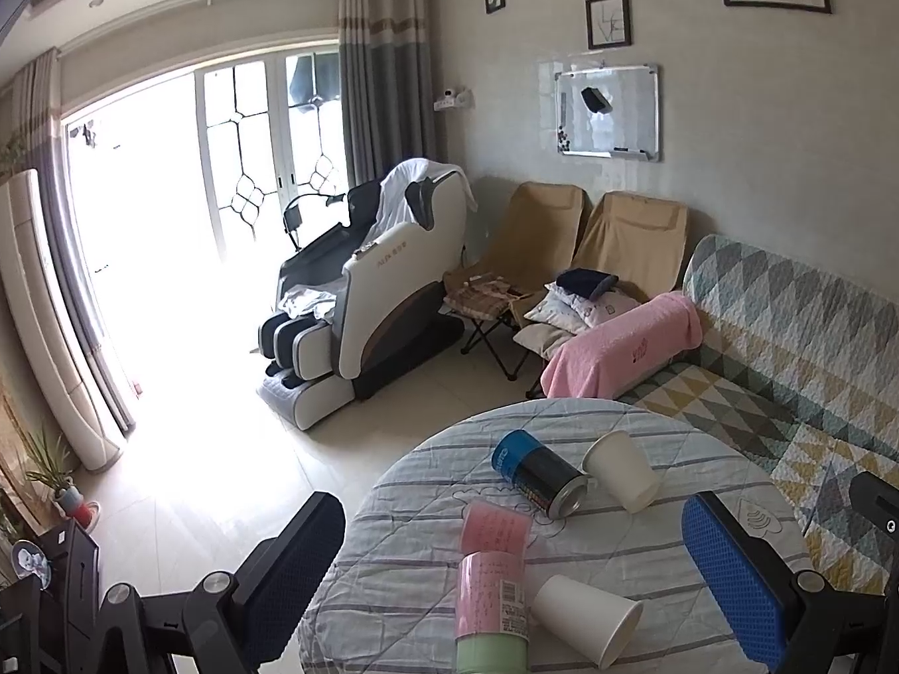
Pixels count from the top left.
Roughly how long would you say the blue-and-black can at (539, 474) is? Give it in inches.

4.9 inches

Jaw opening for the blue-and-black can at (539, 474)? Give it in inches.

2.4 inches

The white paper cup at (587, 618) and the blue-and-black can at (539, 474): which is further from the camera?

the blue-and-black can

